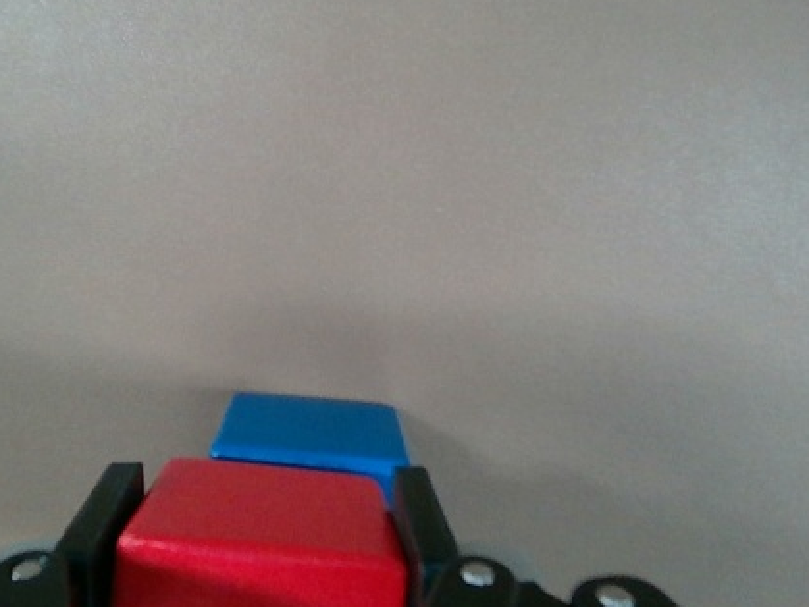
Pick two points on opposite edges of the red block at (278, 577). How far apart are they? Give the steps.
True size ~ 5.0 cm
Opposite edges: (114, 577), (407, 577)
Size in the image = 407 - 114 = 293 px
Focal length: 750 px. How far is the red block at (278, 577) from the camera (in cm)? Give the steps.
Depth = focal length * true size / size in the image = 750 * 5.0 / 293 = 12.8 cm
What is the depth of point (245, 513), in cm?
13.9
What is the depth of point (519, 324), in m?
0.224
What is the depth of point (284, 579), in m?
0.126
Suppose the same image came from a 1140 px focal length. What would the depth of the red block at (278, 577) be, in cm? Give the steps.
Depth = focal length * true size / size in the image = 1140 * 5.0 / 293 = 19.5 cm
